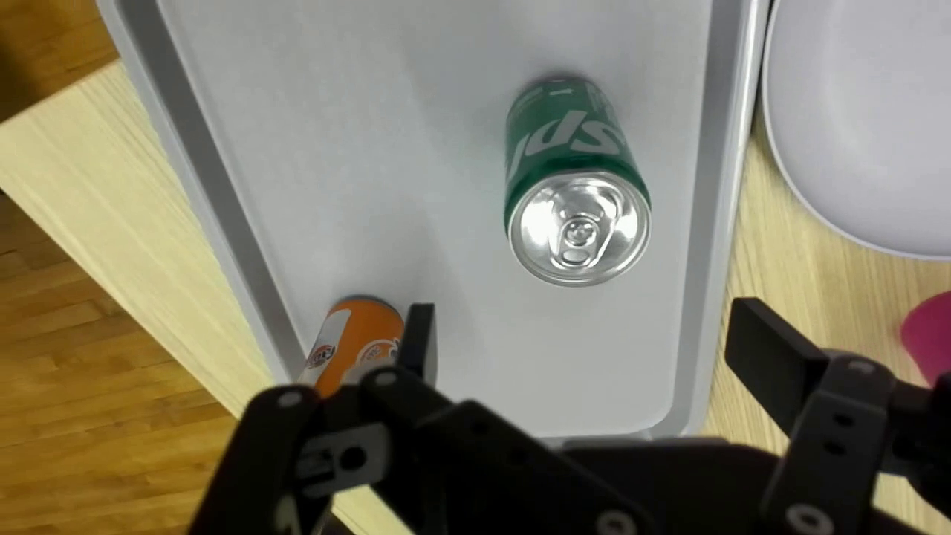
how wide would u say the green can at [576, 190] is 51 mm.
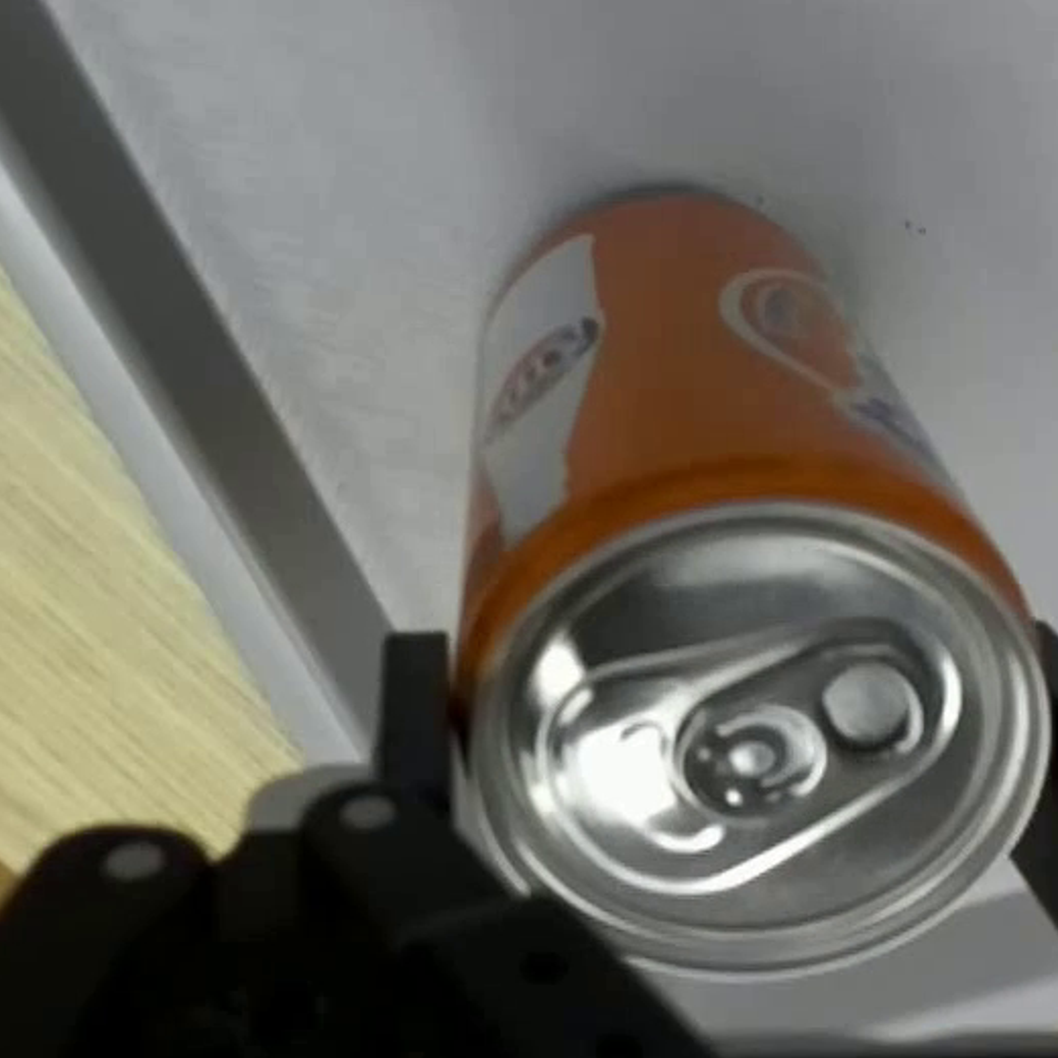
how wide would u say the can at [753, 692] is 51 mm.
